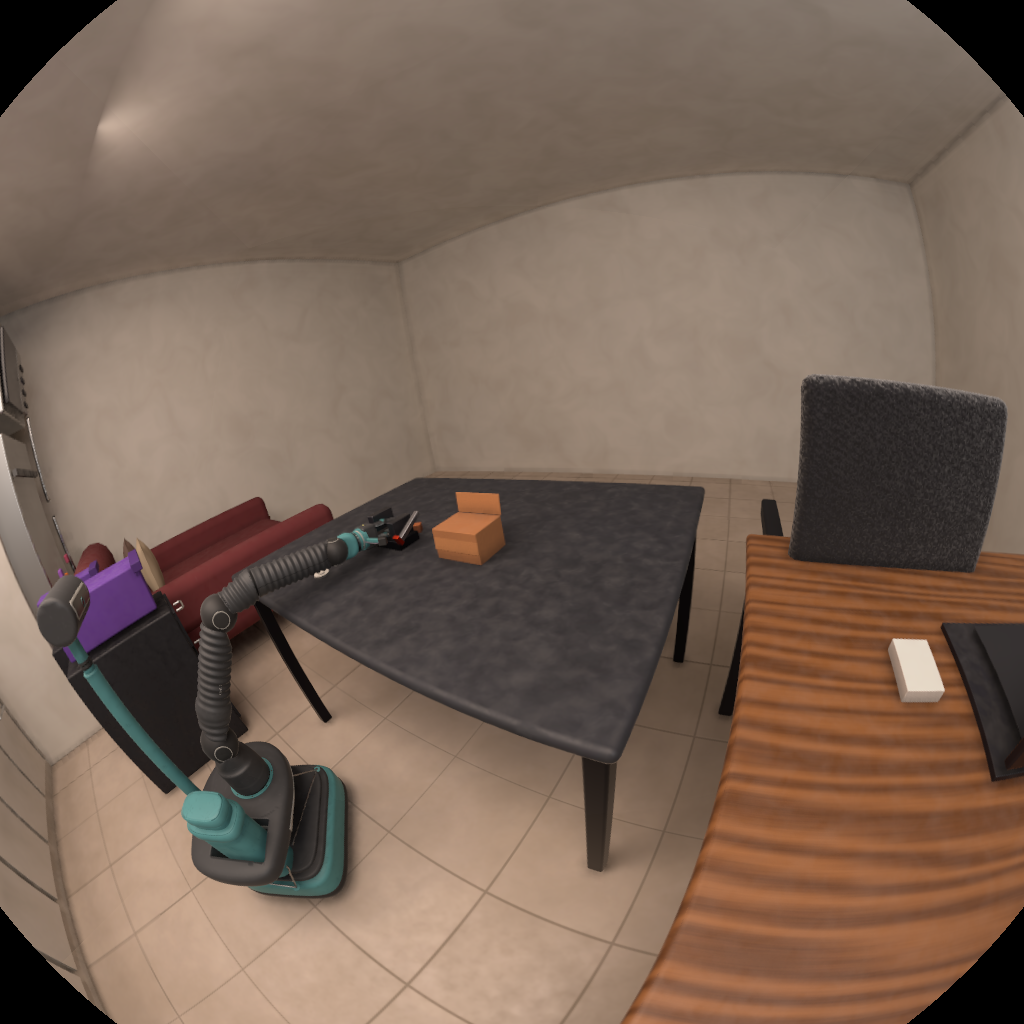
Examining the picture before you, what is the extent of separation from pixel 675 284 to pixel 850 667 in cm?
355.0

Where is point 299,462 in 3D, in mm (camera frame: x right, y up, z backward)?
(-2196, 512, -3600)

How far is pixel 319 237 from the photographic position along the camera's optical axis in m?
2.809

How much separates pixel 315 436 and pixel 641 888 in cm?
433.5

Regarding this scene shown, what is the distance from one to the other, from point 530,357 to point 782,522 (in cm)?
299.4

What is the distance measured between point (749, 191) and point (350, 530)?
408.0cm

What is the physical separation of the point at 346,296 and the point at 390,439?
1.872m

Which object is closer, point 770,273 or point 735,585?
point 735,585

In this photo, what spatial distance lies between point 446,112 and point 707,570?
321.8 centimetres

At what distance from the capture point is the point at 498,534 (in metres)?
1.057

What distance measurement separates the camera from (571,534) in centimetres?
108.6

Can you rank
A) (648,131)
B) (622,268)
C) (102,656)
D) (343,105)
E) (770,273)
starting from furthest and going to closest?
1. (622,268)
2. (770,273)
3. (648,131)
4. (343,105)
5. (102,656)

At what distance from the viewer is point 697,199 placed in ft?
8.061

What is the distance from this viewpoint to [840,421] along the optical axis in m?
0.647

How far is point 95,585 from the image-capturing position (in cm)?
87.2

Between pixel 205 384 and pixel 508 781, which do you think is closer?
pixel 508 781

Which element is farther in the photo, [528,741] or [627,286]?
[627,286]

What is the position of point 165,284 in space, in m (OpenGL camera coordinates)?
(-3.052, 2.004, -2.031)

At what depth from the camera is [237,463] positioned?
3005 millimetres

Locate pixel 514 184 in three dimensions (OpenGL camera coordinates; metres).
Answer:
(0.022, 2.912, -2.610)

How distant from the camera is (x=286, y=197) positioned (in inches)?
73.80

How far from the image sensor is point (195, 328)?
241.0cm

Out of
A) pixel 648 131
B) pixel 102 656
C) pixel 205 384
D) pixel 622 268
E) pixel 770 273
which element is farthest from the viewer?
pixel 622 268
